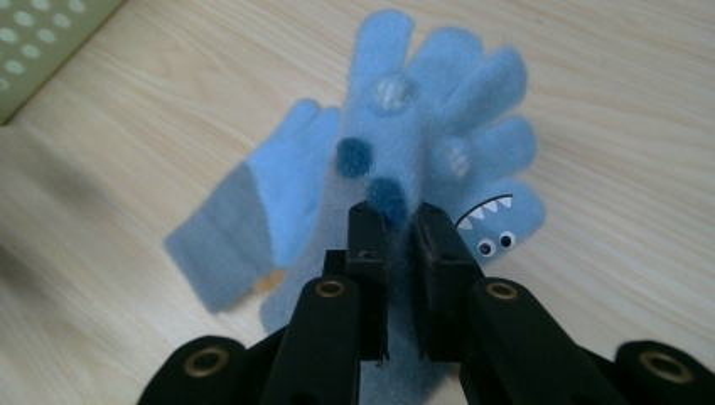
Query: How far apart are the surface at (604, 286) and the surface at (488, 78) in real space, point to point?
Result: Best guess: 5.7 inches.
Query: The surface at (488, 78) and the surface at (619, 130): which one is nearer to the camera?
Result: That's the surface at (488, 78).
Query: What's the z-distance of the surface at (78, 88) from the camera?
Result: Estimated at 10.7 inches.
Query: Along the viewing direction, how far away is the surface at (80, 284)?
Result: Roughly 8.9 inches.
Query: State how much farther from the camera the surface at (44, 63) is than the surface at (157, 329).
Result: Just about 2.1 inches.
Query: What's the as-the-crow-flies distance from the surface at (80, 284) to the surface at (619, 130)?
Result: 13.1 inches or so.
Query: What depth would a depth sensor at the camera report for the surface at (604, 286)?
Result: Its depth is about 7.3 inches.
